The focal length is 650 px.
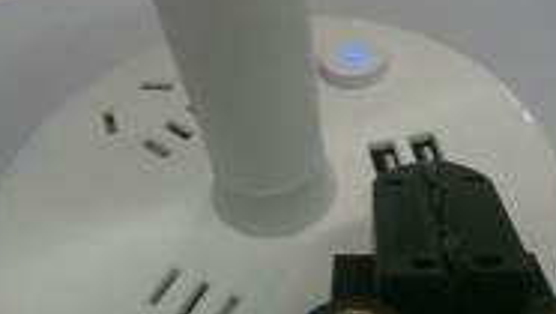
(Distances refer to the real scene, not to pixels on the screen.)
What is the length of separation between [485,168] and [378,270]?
0.057m

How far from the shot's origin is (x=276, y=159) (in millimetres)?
111

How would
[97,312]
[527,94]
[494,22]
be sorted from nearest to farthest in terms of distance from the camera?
[97,312], [527,94], [494,22]

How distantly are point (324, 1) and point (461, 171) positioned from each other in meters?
0.133

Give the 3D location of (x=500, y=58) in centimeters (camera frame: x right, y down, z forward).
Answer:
(6.7, -3.0, 19.1)

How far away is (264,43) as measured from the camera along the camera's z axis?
0.094 metres

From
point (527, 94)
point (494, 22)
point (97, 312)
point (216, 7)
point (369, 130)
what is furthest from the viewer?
point (494, 22)

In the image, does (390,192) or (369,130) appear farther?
(369,130)

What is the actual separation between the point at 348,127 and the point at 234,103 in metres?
0.042

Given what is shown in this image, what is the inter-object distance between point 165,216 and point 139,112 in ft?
0.103

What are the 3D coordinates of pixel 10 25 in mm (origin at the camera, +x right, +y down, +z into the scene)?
(-87, -43, 231)

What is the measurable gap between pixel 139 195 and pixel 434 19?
120 mm

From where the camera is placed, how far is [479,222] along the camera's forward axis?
0.279 feet

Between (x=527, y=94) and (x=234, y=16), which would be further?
(x=527, y=94)

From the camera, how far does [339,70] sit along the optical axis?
0.147m

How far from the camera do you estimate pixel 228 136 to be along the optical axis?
10.8cm

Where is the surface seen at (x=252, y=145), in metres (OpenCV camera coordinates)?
(-0.004, -0.002, 0.108)

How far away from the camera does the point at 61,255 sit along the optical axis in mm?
125

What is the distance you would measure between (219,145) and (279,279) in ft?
0.085

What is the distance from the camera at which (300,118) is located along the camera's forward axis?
107 millimetres

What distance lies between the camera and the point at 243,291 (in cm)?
11.4

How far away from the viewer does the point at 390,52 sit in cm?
15.1

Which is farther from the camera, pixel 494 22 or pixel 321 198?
pixel 494 22
